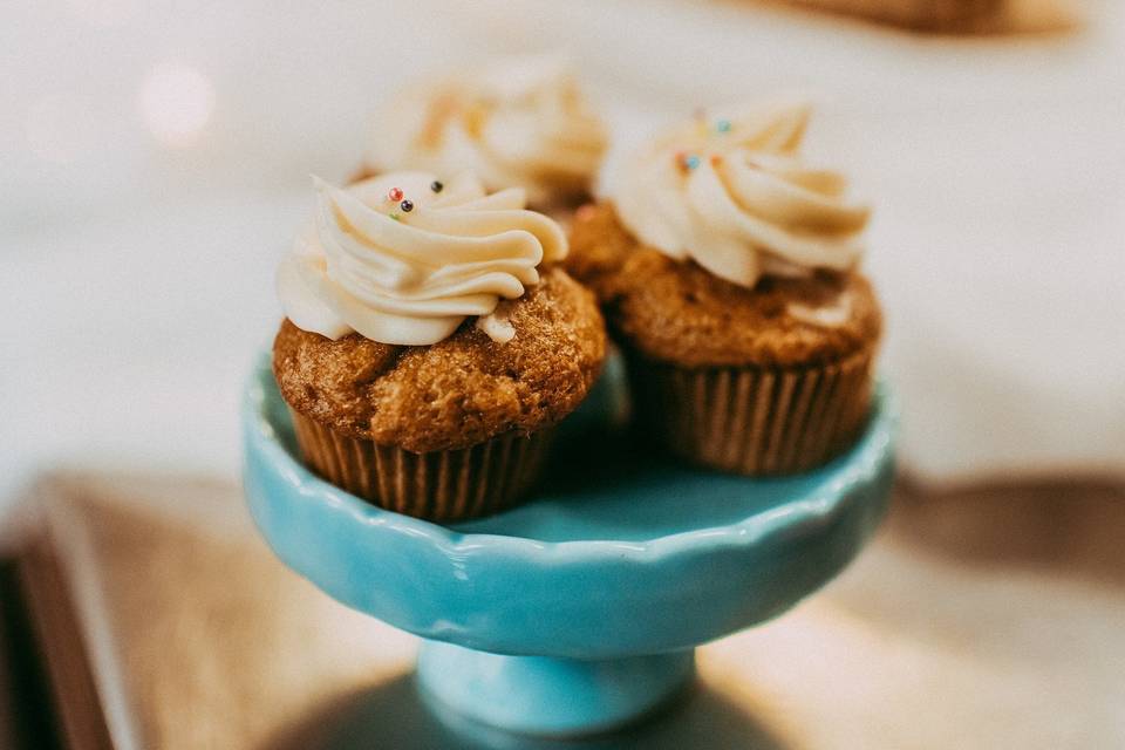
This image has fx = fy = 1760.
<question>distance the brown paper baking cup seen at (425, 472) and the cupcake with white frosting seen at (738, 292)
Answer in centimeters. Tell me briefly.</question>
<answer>Straight line: 7.8 cm.</answer>
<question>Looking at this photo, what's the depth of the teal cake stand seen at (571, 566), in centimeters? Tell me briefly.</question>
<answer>32.0 cm, roughly.</answer>
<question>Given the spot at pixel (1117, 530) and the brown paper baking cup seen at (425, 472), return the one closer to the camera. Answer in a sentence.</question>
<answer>That would be the brown paper baking cup seen at (425, 472).</answer>
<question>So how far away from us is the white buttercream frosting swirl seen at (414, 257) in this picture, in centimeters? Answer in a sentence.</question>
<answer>It's roughly 33.0 cm from the lens.</answer>
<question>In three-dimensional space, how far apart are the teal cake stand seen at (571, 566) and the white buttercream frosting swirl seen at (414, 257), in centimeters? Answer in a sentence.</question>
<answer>They're about 6.5 cm apart.</answer>
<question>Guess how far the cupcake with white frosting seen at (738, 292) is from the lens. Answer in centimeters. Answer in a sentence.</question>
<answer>That's 36.7 cm.</answer>
